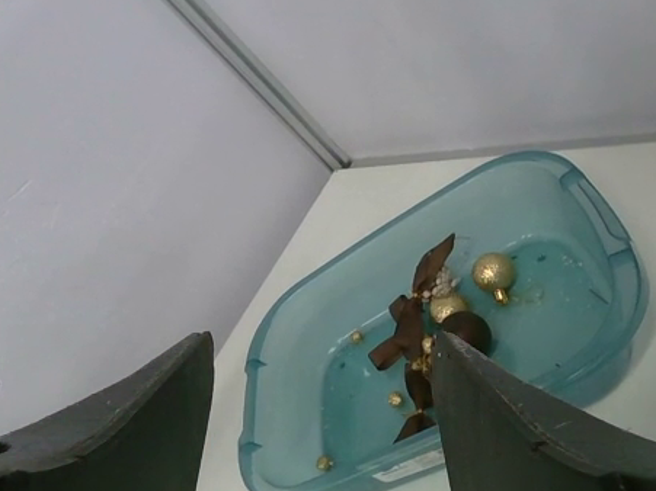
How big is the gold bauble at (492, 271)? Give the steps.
Real size ≈ 3.8 cm
Edge pixels: (477, 259), (510, 285)
Size in the image = √((510 - 477)² + (285 - 259)²) = 42 px
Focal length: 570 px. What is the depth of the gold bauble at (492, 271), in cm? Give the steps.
Distance from the camera = focal length · real size / size in the image = 570 · 3.8 / 42 = 51.6 cm
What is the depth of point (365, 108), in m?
0.765
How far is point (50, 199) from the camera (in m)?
0.704
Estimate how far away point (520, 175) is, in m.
0.505
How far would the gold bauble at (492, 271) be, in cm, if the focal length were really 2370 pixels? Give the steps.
Distance from the camera = focal length · real size / size in the image = 2370 · 3.8 / 42 = 214.4 cm
